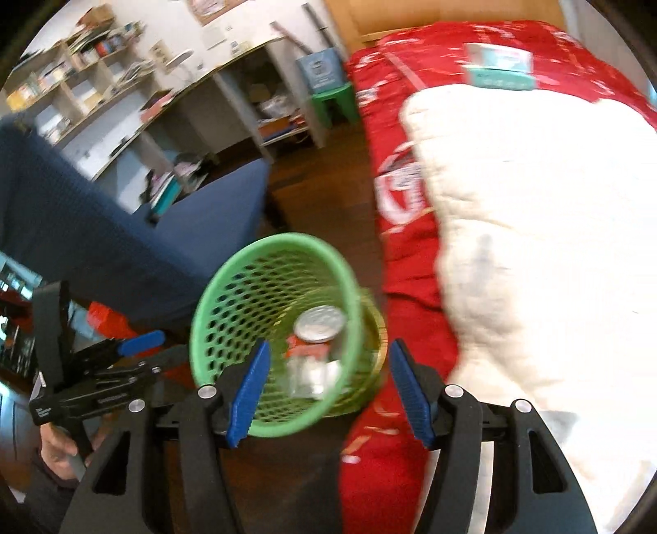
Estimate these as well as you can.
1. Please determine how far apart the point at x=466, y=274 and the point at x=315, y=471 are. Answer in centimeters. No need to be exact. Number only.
68
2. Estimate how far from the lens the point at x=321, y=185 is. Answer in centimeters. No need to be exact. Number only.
120
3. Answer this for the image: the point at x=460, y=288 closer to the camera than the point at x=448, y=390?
no
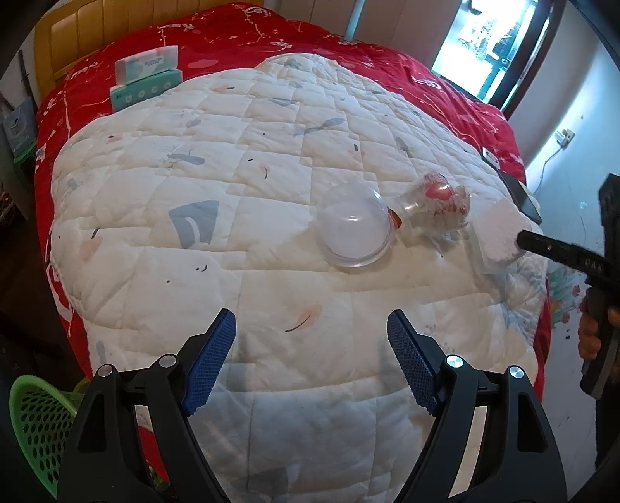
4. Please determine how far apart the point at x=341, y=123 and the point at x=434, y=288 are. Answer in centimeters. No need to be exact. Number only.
27
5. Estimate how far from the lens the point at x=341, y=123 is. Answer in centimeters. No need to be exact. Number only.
32
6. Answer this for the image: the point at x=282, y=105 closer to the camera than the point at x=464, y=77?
yes
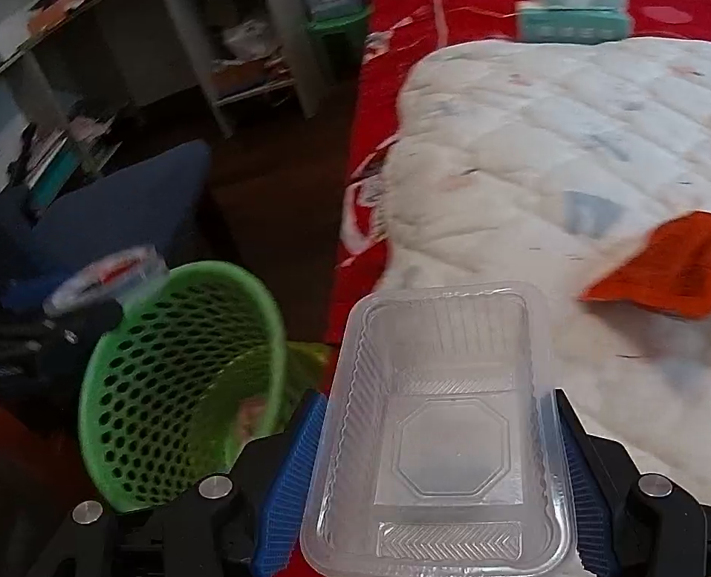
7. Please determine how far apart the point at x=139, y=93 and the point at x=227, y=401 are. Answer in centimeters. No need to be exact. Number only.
202
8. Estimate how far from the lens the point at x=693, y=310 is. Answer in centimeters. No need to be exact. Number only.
16
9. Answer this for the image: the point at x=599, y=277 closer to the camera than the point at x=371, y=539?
no
